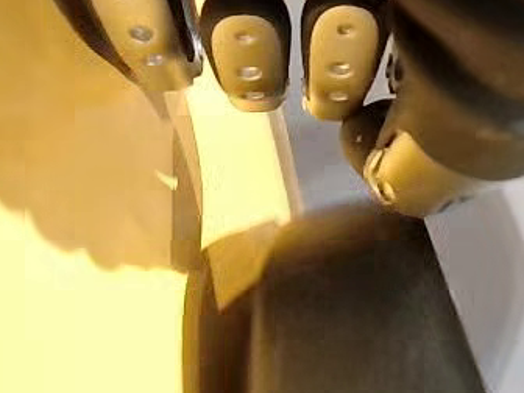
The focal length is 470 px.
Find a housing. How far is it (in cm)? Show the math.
Location: (337, 367)
Opposite edges: (186, 346), (468, 346)
Span in the image = 468 - 186 = 282 px
Real span ≈ 6.6 cm
Depth = focal length · real span / span in the image = 470 · 6.6 / 282 = 11.0 cm
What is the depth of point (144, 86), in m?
0.117
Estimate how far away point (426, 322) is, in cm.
10.7
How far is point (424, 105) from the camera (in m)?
0.066
